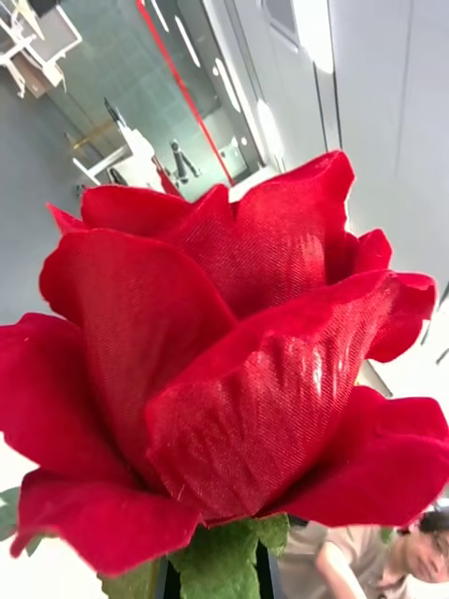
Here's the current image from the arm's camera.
What distance is pixel 121,176 from the camera at, in feet? 14.4
Work out how far pixel 42,136 is from pixel 121,176. Use feet. 3.1
Is the distance from the camera to pixel 15,180 smaller than the distance from the camera to pixel 17,286? Return a boolean. false
How far is pixel 50,163 away from pixel 24,174, in feet? 2.7
Next, the distance between pixel 123,180 and pixel 15,180. Use feet. 5.4
Which has the larger depth value, pixel 24,174 or pixel 42,136? pixel 42,136
